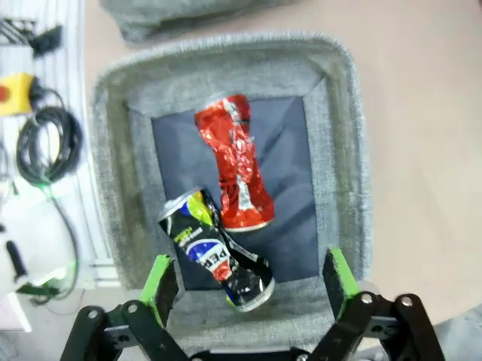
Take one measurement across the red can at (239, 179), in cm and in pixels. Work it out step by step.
Real size ≈ 12.4 cm
Edges: (218, 100), (253, 228)
Apparent size = sqrt((253 - 218)^2 + (228 - 100)^2) = 133 px
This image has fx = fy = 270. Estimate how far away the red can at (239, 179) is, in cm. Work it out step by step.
Depth = focal length * real size / apparent size = 270 * 12.4 / 133 = 25.2 cm
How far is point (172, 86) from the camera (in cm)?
26.3
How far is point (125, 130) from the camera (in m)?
0.272
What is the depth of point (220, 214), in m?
0.270
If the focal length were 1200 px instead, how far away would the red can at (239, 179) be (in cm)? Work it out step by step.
Depth = focal length * real size / apparent size = 1200 * 12.4 / 133 = 111.9 cm
